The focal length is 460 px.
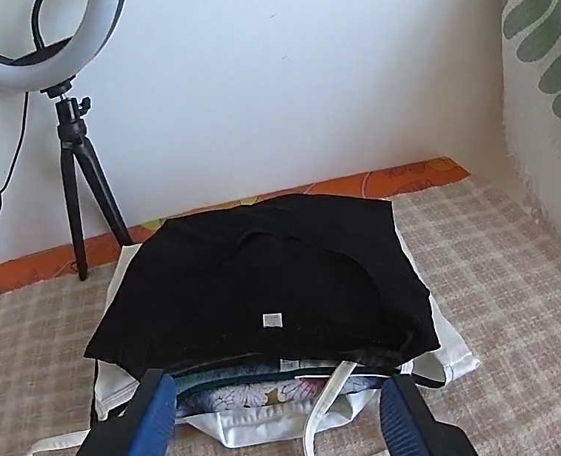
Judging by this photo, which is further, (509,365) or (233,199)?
(233,199)

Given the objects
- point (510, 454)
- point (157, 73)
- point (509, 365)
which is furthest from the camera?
point (157, 73)

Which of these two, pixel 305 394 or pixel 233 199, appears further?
pixel 233 199

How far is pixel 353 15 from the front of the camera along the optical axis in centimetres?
48.7

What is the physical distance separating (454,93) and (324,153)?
0.195 meters

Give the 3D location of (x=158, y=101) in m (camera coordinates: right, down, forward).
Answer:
(-0.134, -0.142, 0.487)

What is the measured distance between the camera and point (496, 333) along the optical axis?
0.349m

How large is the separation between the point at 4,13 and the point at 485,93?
59.4 cm

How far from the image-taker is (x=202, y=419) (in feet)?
0.919

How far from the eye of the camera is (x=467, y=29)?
0.520 meters

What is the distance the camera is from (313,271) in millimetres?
329

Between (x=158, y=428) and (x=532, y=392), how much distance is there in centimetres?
29.7

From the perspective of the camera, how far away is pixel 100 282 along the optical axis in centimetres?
46.8

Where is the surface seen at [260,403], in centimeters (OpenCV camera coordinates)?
(-1.3, 11.2, 28.0)

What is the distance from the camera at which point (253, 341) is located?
0.294m

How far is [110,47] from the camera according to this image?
0.443 meters

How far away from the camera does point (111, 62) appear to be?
0.452 meters

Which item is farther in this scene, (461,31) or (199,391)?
(461,31)

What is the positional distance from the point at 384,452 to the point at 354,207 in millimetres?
241

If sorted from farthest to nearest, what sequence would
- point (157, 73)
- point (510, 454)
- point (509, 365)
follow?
point (157, 73) → point (509, 365) → point (510, 454)

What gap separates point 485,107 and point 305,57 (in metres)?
0.264

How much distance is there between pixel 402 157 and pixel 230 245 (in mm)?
309

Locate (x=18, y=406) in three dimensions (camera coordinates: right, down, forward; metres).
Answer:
(-0.224, 0.147, 0.325)
